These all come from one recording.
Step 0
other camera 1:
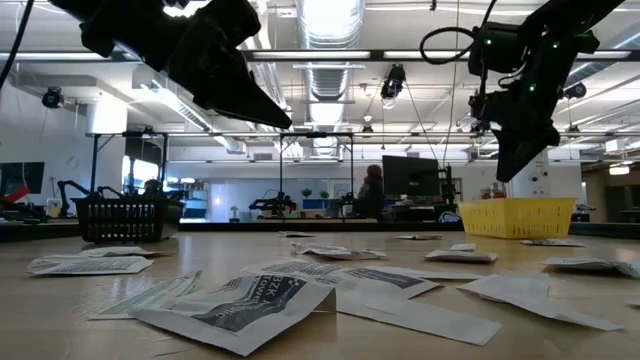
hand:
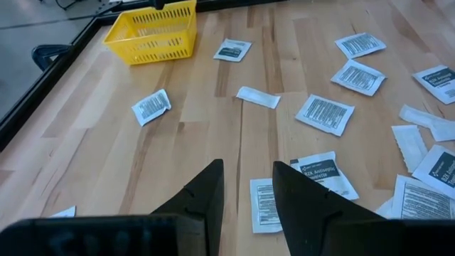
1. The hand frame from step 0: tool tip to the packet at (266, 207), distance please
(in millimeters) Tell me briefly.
Close to 131 millimeters.
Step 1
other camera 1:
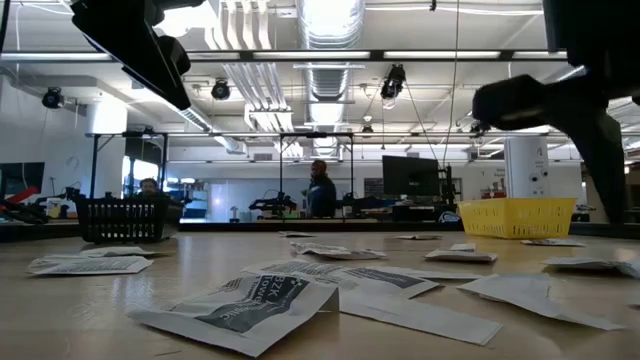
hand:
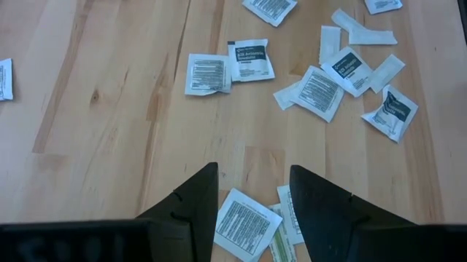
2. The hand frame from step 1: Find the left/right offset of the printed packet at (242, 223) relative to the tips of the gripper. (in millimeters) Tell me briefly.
Estimate: 4 millimeters to the left.
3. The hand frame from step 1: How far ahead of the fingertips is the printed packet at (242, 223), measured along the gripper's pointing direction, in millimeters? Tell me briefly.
I'd say 89 millimeters.
